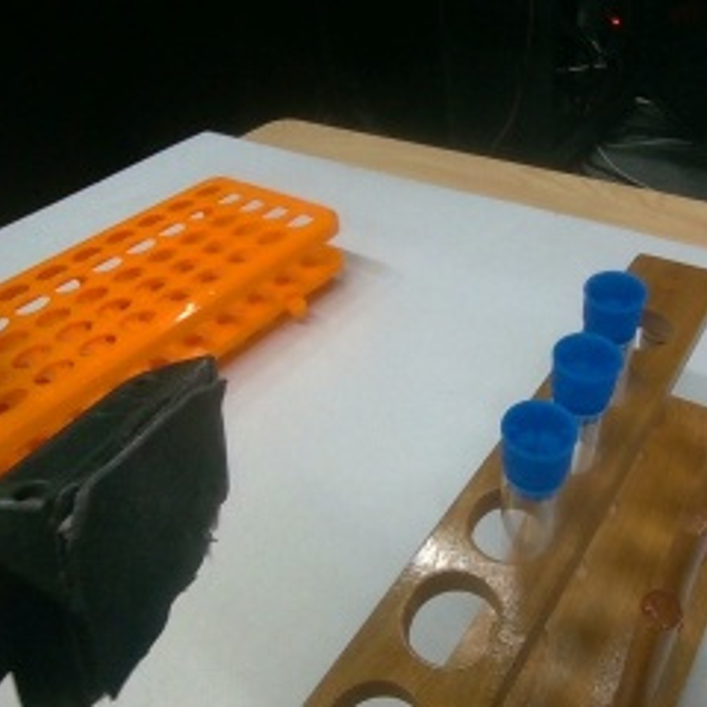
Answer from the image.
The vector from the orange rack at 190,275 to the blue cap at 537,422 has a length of 0.266 m.
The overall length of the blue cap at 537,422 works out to 0.021 m.
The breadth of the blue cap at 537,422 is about 0.015 m.
